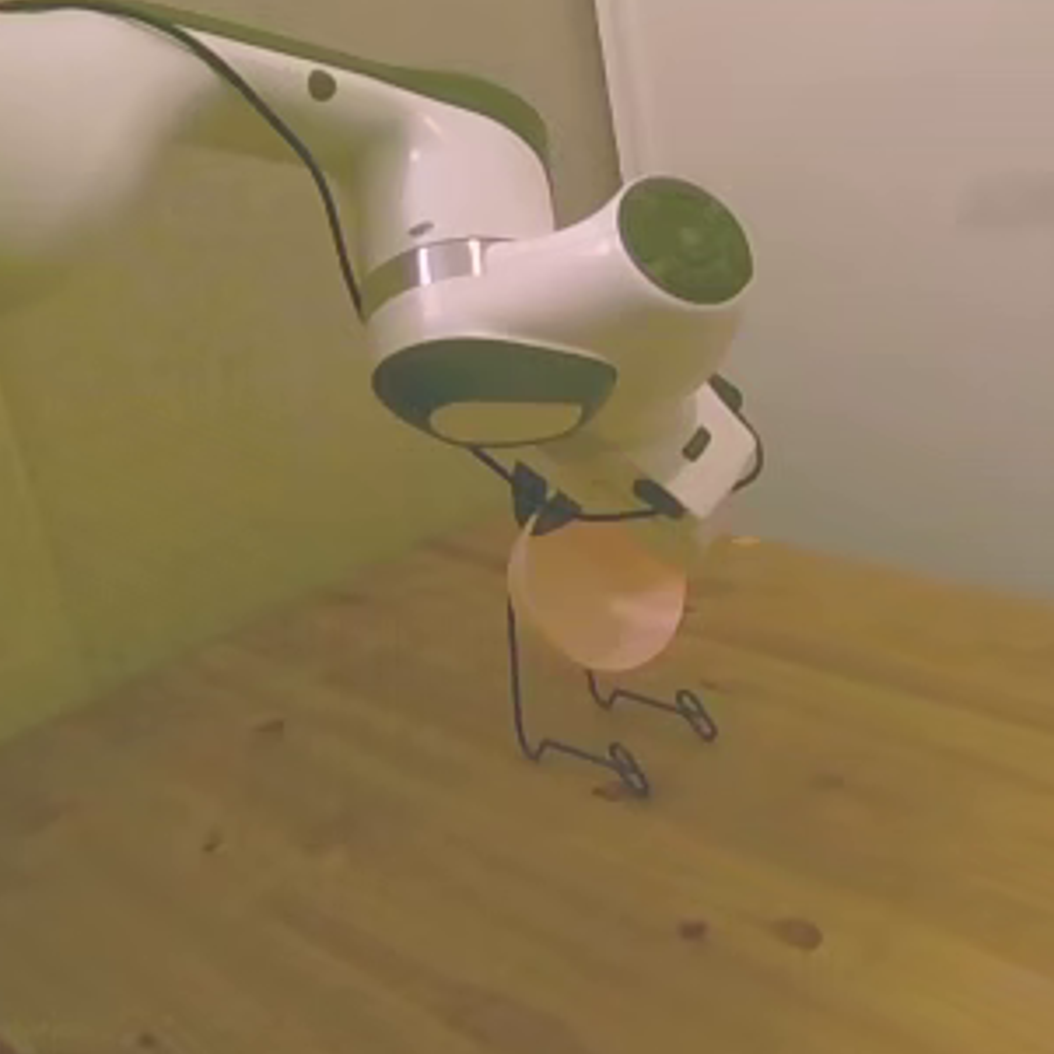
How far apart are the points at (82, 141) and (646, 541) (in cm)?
41.5
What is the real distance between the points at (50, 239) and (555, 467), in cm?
37.1
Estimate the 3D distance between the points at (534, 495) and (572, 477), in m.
0.067
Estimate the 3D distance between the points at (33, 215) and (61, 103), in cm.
4.1
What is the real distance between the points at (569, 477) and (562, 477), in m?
0.006
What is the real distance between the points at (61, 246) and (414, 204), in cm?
17.7
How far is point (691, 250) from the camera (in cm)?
61.3
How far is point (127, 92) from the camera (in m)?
0.501
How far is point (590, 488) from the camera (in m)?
0.792
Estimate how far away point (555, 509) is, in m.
0.850
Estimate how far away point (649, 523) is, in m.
0.784
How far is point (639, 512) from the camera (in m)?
0.782
